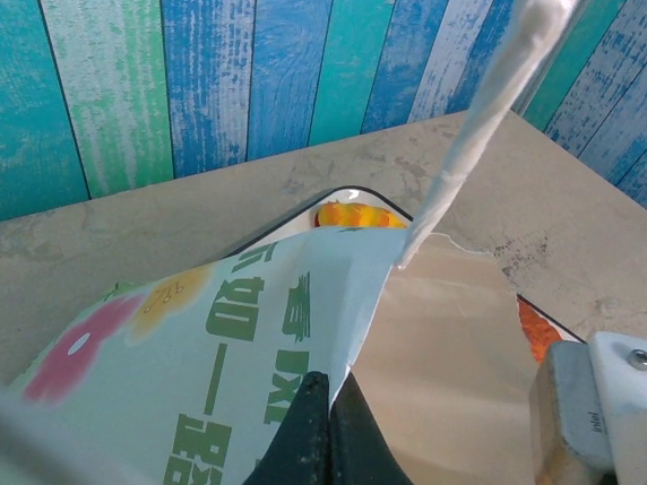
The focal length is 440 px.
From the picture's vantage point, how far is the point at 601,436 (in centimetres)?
10.3

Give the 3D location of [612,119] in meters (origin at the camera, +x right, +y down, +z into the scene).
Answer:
(0.477, -0.204, 0.718)

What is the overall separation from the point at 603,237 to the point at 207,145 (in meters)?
0.532

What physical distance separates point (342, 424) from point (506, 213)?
573mm

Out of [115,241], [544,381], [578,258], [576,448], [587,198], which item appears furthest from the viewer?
[587,198]

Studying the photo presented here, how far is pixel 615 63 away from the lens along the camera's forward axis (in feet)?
2.272

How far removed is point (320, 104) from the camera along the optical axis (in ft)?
1.908

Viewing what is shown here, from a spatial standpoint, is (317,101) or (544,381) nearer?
(544,381)

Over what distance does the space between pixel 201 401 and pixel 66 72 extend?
14.28 inches

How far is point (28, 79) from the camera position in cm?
37.4

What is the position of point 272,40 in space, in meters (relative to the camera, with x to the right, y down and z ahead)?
(-0.056, -0.221, 0.479)

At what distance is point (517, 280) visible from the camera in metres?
0.503

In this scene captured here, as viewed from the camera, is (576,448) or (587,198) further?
(587,198)

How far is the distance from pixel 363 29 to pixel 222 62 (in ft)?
0.613

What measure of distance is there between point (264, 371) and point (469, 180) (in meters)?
0.547

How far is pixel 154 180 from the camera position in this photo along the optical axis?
515 mm

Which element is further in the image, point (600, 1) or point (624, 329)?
point (600, 1)

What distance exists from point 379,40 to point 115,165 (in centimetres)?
35.6

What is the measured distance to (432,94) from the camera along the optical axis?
69.9cm

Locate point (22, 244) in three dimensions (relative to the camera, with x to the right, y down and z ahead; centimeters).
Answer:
(-28.2, 0.2, 41.0)

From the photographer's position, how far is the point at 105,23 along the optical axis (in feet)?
1.239

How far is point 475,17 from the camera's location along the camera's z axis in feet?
2.081

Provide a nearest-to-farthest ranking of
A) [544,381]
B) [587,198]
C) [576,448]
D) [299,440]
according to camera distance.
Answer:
1. [299,440]
2. [576,448]
3. [544,381]
4. [587,198]
